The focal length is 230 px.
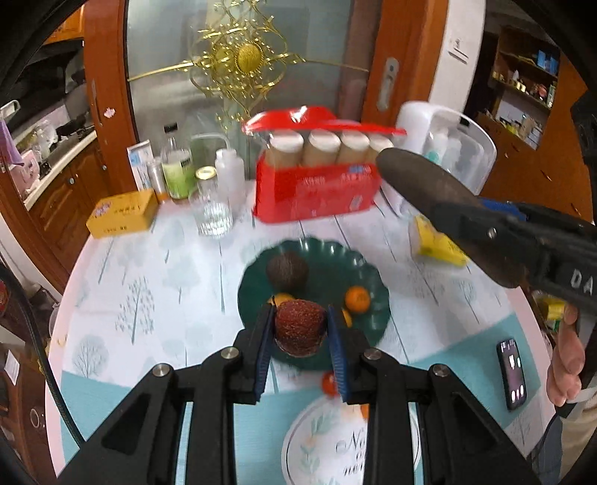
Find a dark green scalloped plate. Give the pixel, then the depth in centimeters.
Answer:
[369,320], 33.9 centimeters

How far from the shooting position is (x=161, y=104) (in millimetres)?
396

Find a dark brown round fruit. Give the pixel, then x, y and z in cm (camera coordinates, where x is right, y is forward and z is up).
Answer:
(287, 270), at (-1.4, 33.1, -2.5)

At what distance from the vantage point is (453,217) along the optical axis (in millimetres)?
98

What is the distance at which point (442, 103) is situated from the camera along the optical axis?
459mm

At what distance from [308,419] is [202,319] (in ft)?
0.699

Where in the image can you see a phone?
(513, 373)

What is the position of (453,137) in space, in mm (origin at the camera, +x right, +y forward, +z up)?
(423, 457, 315)

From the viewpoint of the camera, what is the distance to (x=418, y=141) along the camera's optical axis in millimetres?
384

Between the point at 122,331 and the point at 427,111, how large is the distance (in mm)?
703

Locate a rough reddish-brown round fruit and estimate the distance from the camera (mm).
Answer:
(298, 329), 107 mm

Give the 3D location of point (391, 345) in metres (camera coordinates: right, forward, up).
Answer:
(0.151, 0.323, -0.147)

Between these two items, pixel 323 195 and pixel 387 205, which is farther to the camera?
pixel 387 205

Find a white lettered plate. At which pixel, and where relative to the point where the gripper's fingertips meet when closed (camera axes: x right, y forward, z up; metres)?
[328,444], offset (0.042, 0.090, -0.215)

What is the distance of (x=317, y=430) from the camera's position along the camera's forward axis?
23.4 centimetres

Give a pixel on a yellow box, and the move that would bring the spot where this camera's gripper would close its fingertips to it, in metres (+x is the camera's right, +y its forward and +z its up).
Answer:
(121, 212), offset (-0.393, 0.268, 0.125)

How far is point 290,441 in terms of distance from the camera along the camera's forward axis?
221mm

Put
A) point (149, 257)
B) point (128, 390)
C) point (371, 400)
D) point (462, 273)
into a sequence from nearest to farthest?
1. point (371, 400)
2. point (128, 390)
3. point (149, 257)
4. point (462, 273)

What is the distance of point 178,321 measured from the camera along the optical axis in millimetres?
315

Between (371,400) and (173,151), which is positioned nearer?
(371,400)

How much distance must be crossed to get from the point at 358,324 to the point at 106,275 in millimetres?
486

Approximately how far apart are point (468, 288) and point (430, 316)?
0.153 meters

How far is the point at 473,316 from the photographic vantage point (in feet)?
1.183
